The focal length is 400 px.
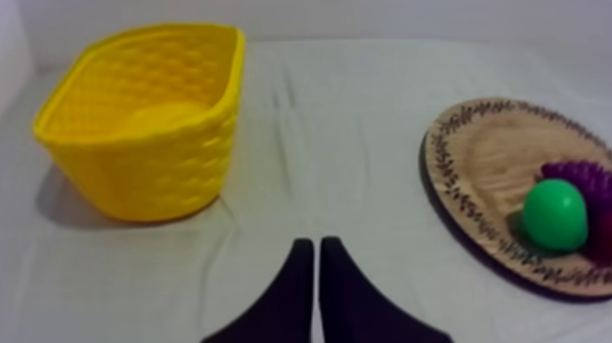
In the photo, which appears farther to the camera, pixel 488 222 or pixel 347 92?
pixel 347 92

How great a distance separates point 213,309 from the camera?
301 mm

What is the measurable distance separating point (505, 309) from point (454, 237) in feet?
0.291

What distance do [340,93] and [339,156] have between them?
5.71 inches

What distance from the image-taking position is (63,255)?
0.341m

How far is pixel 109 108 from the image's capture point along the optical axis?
0.459 metres

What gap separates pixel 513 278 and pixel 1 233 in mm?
550

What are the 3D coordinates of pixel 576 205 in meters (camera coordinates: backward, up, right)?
(-0.298, -0.030, 0.247)

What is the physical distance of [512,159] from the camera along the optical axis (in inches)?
16.91

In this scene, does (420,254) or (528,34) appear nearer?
(420,254)

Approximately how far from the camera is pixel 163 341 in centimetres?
27.7

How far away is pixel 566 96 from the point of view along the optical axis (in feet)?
1.855

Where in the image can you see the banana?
(167,115)

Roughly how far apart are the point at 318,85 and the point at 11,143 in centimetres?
49.6

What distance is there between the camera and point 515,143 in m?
0.454

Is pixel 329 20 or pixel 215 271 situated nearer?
pixel 215 271

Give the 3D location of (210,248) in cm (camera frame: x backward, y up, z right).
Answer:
(-35.1, -7.0, -8.8)

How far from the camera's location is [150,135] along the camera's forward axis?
289mm
